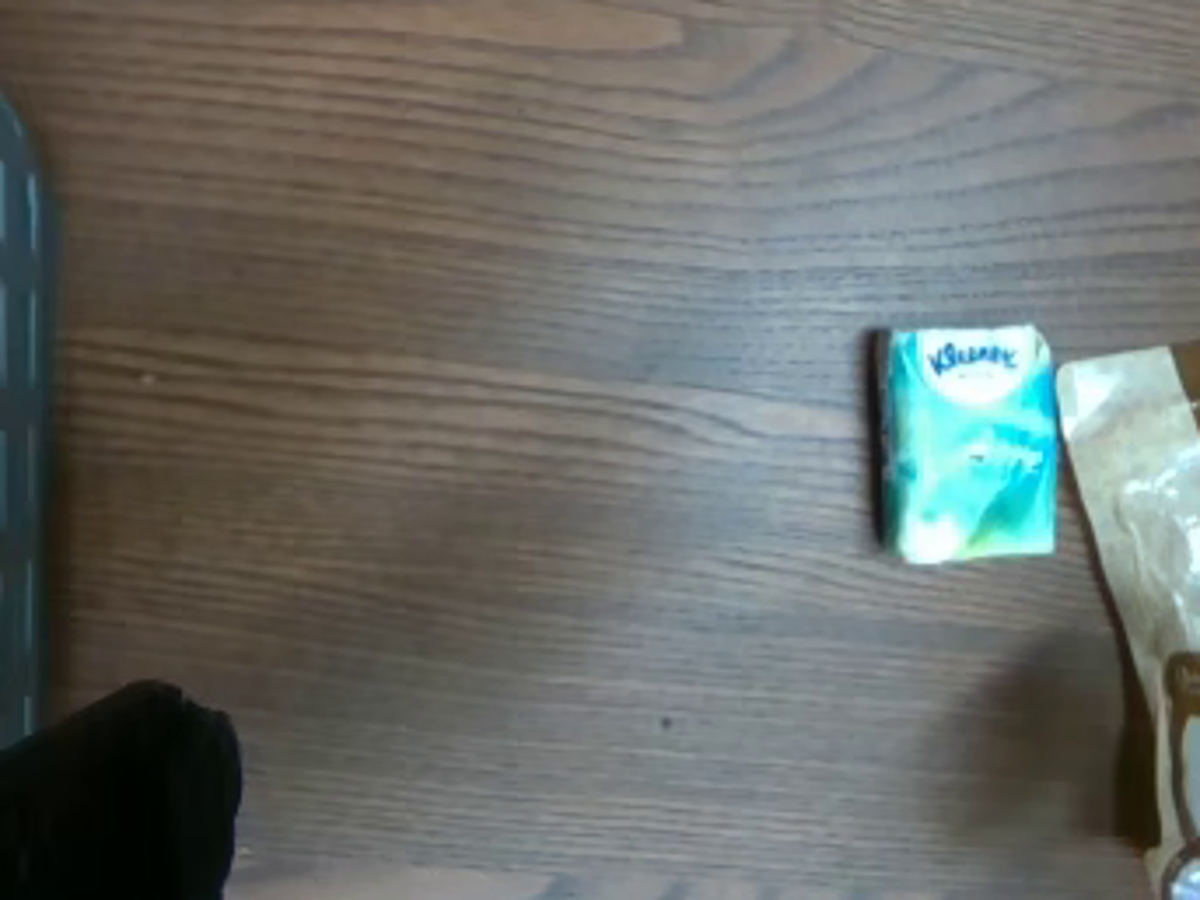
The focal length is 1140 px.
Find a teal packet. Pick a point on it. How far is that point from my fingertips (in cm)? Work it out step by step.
Where the fingertips would meet: at (738, 752), depth ≈ 9.5 cm
Teal packet: at (970, 418), depth ≈ 35.6 cm
Ahead = object depth - fingertip depth = 35.6 - 9.5 = 26.1 cm
Right of the fingertips ≈ 7.0 cm
Down from the fingertips ≈ -1.2 cm
Distance = √(ahead² + right² + down²) = √(26.1² + 7.0² + (-1.2)²) = 27.0 cm
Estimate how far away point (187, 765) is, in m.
0.094
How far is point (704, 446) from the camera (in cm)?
38.0
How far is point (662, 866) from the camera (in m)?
0.375
